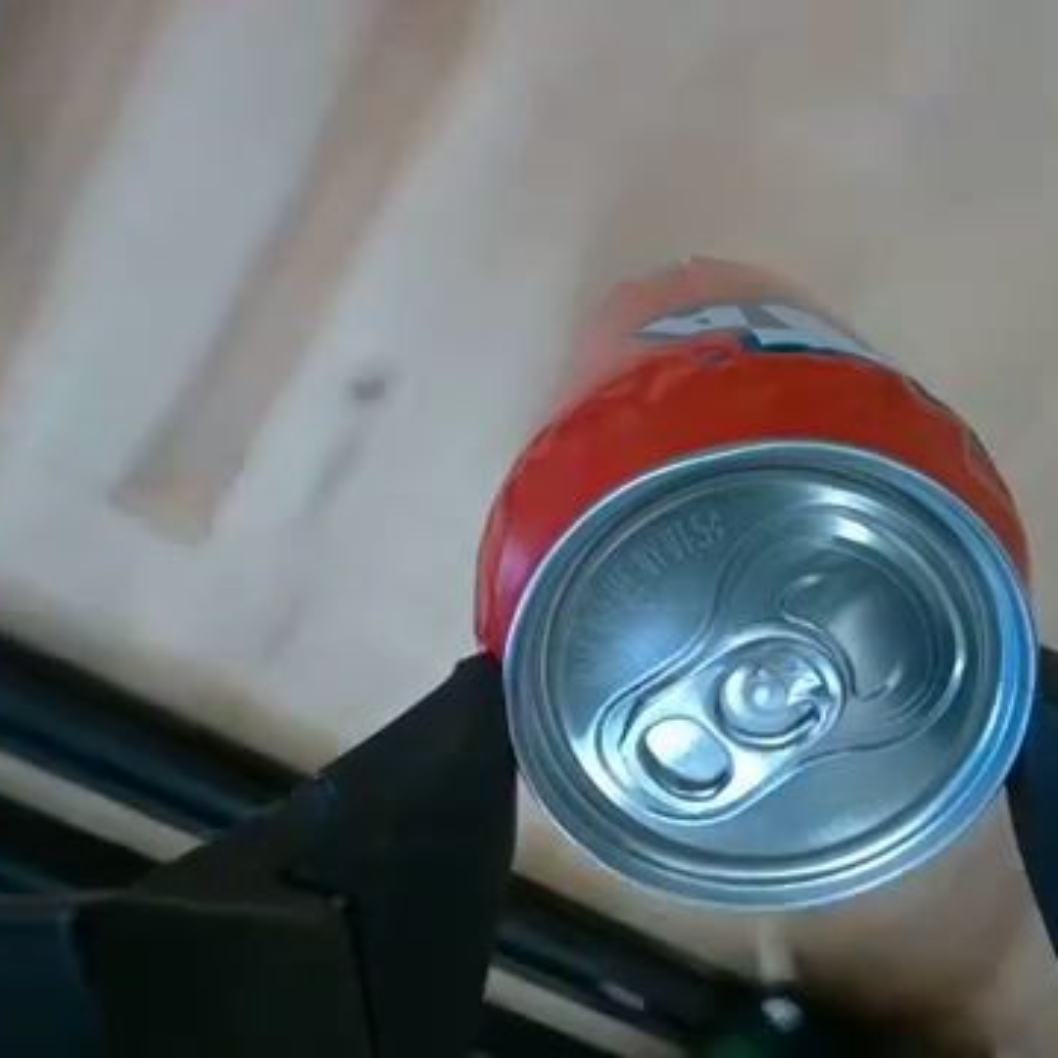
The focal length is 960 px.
Q1. How far from the camera would you say the can seen at (x=756, y=612) is? A rough figure will do.
A1. about 9 centimetres

Q2. Would the can seen at (x=756, y=612) go between two walls 8 centimetres apart? (yes/no)
A2. yes

